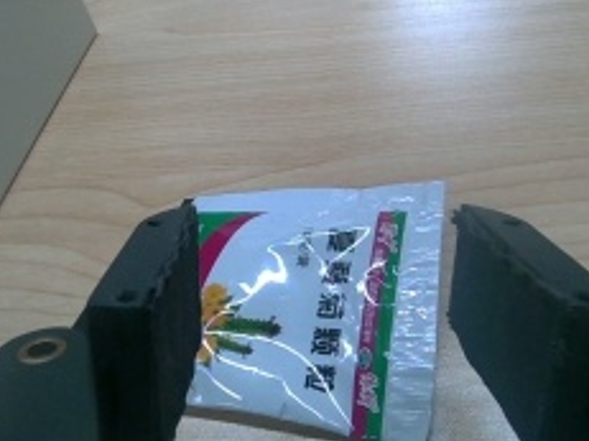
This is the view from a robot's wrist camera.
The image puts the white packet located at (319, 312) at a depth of 139 mm.
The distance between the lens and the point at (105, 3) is 286 mm.
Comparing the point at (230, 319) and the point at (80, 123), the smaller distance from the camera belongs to the point at (230, 319).
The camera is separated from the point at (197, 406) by 141 mm.
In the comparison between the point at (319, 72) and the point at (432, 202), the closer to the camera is the point at (432, 202).
